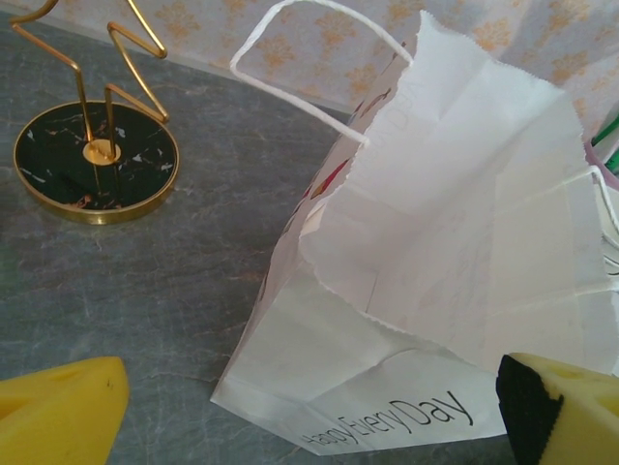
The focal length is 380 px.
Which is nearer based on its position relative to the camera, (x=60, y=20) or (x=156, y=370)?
(x=156, y=370)

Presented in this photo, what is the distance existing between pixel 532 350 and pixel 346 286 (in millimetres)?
263

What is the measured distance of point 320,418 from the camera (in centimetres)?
24.0

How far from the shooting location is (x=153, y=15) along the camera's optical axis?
52.3cm

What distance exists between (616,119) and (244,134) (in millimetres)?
450

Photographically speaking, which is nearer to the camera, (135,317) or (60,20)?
(135,317)

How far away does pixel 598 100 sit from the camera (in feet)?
2.036

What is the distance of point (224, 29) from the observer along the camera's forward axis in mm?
537

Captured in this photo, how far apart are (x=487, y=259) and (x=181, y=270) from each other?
280mm

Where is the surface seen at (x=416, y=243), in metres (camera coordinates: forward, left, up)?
(0.374, -0.110, -0.010)

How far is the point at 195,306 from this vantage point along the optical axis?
1.211ft

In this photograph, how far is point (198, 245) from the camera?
1.322 ft

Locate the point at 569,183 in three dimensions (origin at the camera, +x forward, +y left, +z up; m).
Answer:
(0.208, -0.146, 0.028)

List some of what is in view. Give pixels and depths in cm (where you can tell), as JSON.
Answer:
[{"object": "bag", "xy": [455, 243], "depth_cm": 29.4}, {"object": "gold wire stand", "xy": [98, 160]}]

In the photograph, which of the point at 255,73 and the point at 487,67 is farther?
the point at 255,73

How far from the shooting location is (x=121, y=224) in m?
0.387

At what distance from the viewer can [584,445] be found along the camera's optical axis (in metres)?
0.064

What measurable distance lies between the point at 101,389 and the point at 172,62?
0.546 meters
